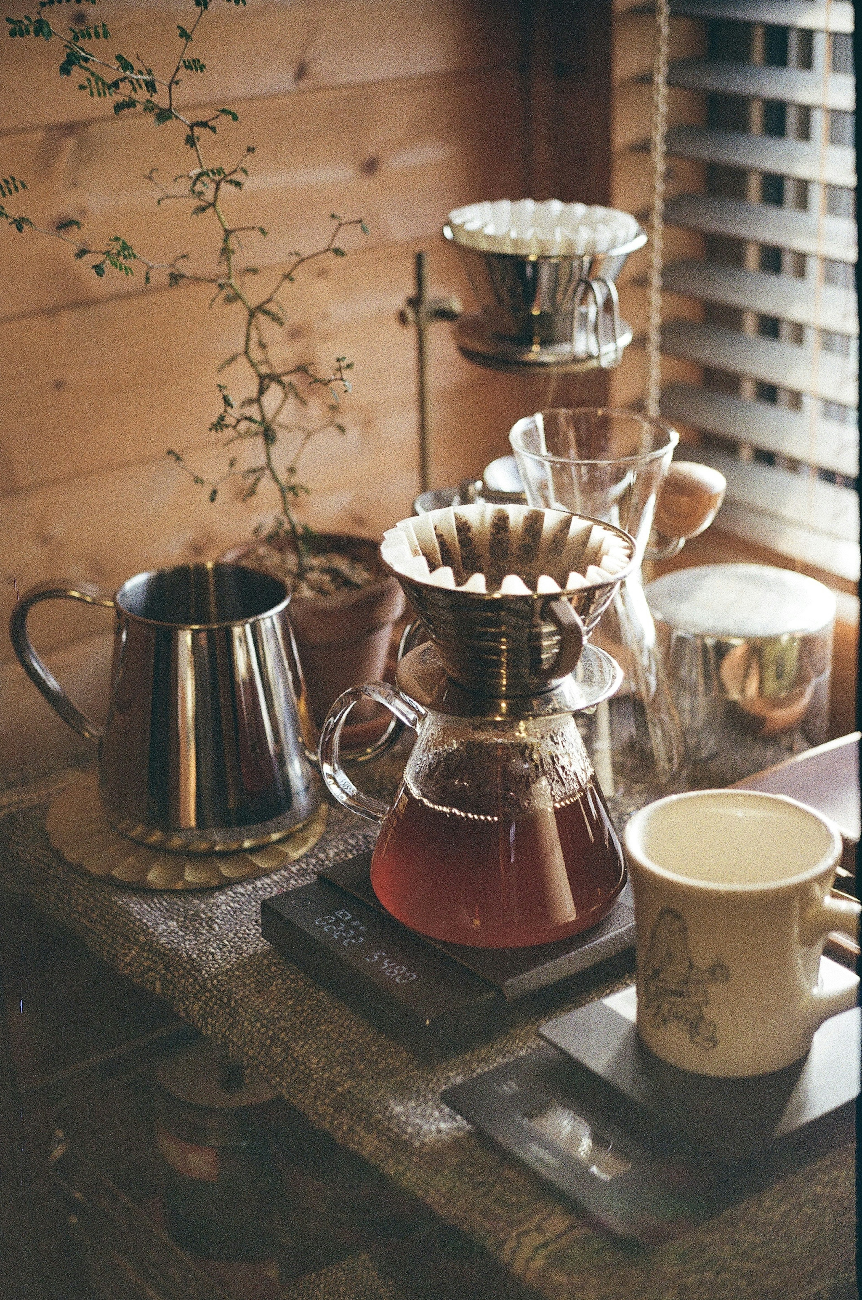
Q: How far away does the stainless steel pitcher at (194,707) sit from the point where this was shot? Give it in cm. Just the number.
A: 103.7
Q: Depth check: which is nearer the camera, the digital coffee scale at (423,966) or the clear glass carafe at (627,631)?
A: digital coffee scale
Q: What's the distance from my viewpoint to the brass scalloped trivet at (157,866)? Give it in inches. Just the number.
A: 41.9
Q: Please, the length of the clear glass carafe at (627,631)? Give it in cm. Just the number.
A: 20.0
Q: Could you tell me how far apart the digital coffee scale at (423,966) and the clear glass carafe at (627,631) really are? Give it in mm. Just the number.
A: 229
